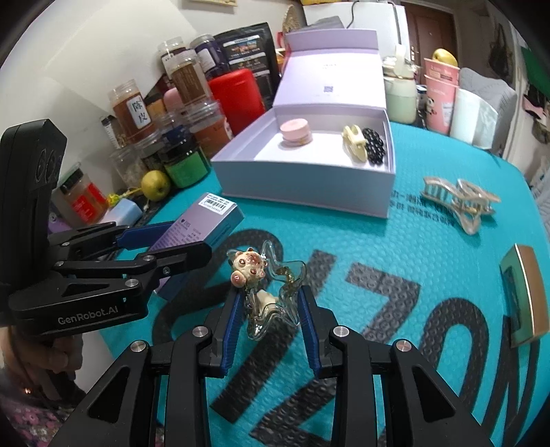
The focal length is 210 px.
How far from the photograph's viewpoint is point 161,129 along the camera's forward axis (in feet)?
1.095

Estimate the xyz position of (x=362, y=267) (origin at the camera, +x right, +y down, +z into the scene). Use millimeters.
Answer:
(84, 30, 179)

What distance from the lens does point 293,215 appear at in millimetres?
240

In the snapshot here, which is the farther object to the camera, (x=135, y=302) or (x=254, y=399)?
(x=254, y=399)

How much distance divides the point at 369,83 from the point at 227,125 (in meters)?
0.292

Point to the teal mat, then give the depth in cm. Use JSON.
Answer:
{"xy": [395, 261], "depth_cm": 17.4}

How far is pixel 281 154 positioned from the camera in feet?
1.105

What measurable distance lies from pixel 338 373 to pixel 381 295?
4.63 inches

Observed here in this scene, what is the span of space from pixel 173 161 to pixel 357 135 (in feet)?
0.949

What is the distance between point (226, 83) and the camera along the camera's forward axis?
0.317m

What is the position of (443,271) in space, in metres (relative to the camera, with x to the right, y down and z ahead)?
(0.166, 0.035, 0.151)

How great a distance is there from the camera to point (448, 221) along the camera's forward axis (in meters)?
0.183

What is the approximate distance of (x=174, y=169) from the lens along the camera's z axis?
1.018 feet

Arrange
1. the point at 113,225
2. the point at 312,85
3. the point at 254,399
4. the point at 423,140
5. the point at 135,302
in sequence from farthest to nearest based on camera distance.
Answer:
the point at 312,85 → the point at 423,140 → the point at 113,225 → the point at 254,399 → the point at 135,302

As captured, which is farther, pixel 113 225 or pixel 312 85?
pixel 312 85

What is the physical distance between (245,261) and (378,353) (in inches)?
3.17

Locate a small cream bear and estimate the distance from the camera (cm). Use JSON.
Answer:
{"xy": [249, 267], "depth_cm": 11.2}

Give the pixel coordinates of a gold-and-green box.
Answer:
[522,295]

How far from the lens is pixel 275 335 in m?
0.157

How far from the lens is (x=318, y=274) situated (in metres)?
0.186
